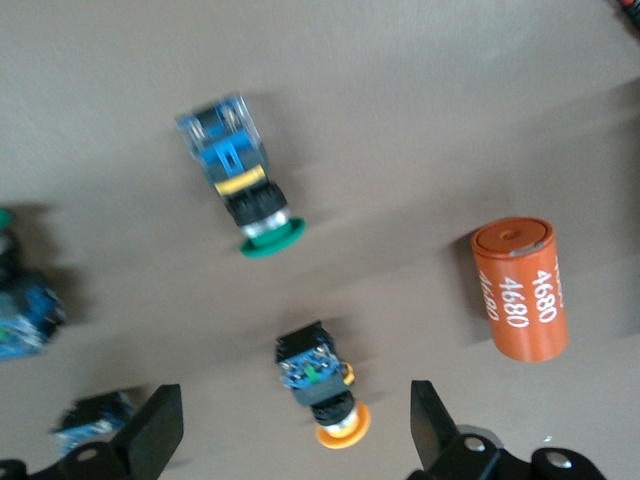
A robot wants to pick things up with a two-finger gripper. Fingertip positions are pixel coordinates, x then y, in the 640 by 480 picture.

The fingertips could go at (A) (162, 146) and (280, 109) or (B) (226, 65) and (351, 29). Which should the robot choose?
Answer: A

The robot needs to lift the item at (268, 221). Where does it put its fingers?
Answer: [[203, 194], [289, 158]]

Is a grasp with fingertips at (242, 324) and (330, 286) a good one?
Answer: No

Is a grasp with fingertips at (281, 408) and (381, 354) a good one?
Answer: Yes

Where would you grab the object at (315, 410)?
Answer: [[286, 394], [366, 360]]

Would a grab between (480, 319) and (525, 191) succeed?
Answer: No

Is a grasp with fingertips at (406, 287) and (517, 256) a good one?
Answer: No

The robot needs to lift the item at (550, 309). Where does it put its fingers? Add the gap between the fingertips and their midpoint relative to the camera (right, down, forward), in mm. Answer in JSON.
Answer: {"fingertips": [[460, 328], [556, 236]], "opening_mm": 83, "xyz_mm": [119, 26, 249]}

